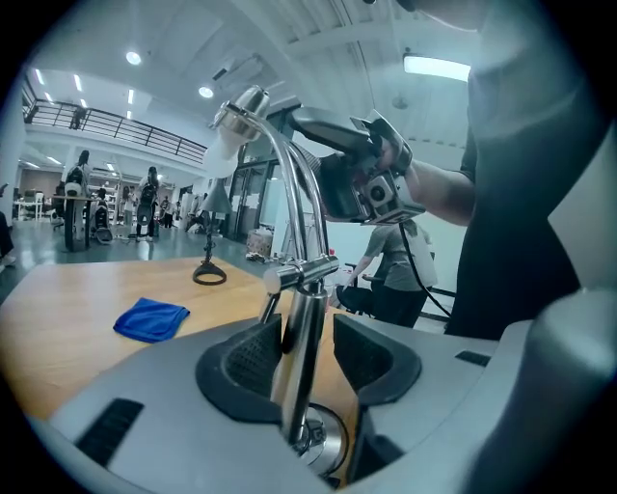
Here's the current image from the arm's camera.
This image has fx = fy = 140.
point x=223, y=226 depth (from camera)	169.7 inches
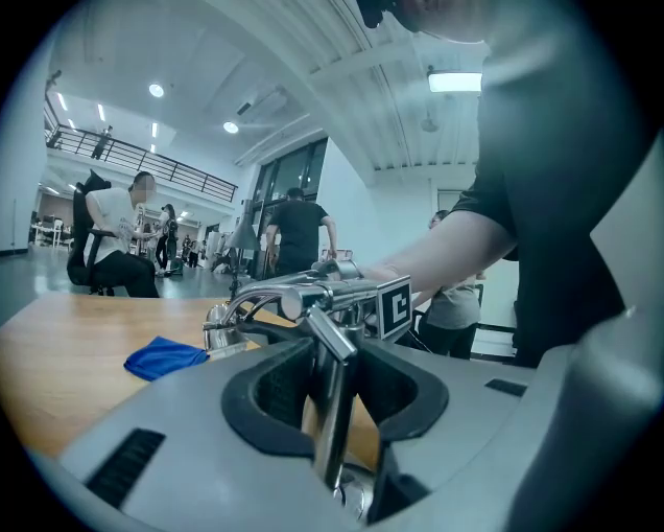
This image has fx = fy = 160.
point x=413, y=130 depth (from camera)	58.9 inches
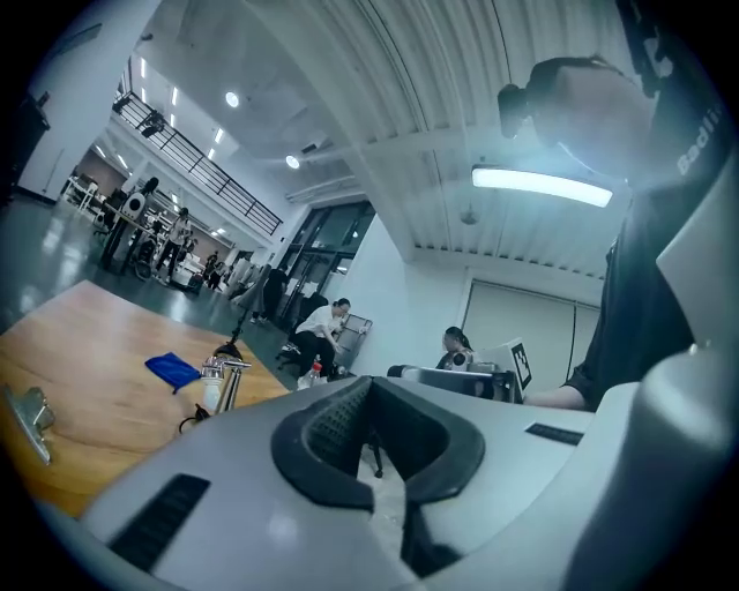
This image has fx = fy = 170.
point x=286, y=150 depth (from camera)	149.0 inches
